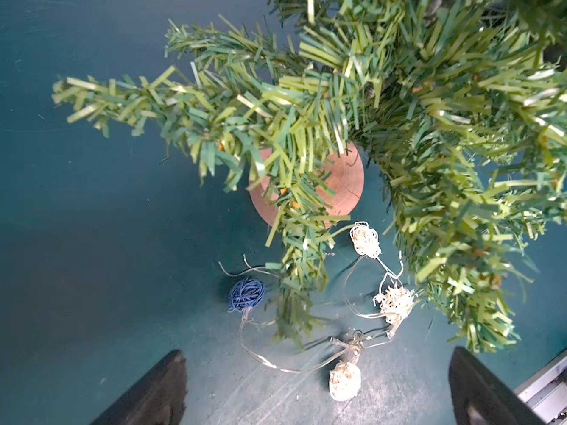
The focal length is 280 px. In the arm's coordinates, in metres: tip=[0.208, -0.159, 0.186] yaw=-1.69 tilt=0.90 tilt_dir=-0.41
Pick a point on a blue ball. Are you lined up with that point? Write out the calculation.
Blue ball: at (246, 293)
Where the gripper would land if lowered vertically: (250, 326)
Gap right in the picture ≈ -0.007 m
Gap up in the picture ≈ 0.024 m
Picture right, in the arm's axes = (cos(yaw), sin(yaw)) = (cos(-1.69), sin(-1.69)) = (-0.119, -0.993)
Picture up, in the arm's axes = (-sin(yaw), cos(yaw)) = (0.993, -0.119)
Move = gap right × picture right + gap up × picture up = -0.007 × (-0.119, -0.993) + 0.024 × (0.993, -0.119) = (0.025, 0.004) m
Target = tip + move = (0.208, -0.159) + (0.025, 0.004) = (0.233, -0.155) m
Distance to move = √(0.025² + 0.004²) = 0.025 m
Lined up (within 0.02 m)? 0.025 ≥ 0.02, so no
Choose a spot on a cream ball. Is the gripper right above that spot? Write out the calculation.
Cream ball: at (344, 381)
Where the gripper would land if lowered vertically: (250, 326)
Gap right in the picture ≈ 0.082 m
Gap up in the picture ≈ -0.042 m
Picture right, in the arm's axes = (cos(yaw), sin(yaw)) = (cos(-1.69), sin(-1.69)) = (-0.119, -0.993)
Picture up, in the arm's axes = (-sin(yaw), cos(yaw)) = (0.993, -0.119)
Move = gap right × picture right + gap up × picture up = 0.082 × (-0.119, -0.993) + (-0.042) × (0.993, -0.119) = (-0.051, -0.076) m
Target = tip + move = (0.208, -0.159) + (-0.051, -0.076) = (0.157, -0.235) m
Distance to move = √((-0.051)² + (-0.076)²) = 0.092 m
Lined up (within 0.02 m)? 0.092 ≥ 0.02, so no
